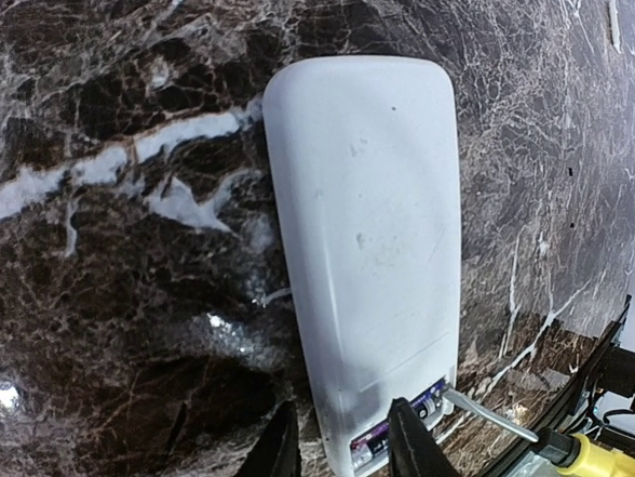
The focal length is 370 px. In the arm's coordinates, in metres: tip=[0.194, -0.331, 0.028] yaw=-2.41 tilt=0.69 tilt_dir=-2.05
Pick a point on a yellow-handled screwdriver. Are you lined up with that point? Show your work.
Yellow-handled screwdriver: pixel (575, 455)
Spot straight below the gripper: (345, 415)
Error right in the image ≈ 0.078 m
Error up in the image ≈ -0.046 m
Image right, in the arm's axes = (cos(yaw), sin(yaw)) = (cos(-2.41), sin(-2.41)) = (-0.744, -0.668)
Image up, in the arm's axes = (-sin(yaw), cos(yaw)) = (0.668, -0.744)
Move = error right * image right + error up * image up = 0.078 * (-0.744, -0.668) + (-0.046) * (0.668, -0.744) = (-0.089, -0.018) m
Target = tip + move = (0.194, -0.331) + (-0.089, -0.018) = (0.105, -0.349) m
Distance to move = sqrt((-0.089)^2 + (-0.018)^2) = 0.091 m
Lined up (within 0.02 m)? 0.091 >= 0.02, so no
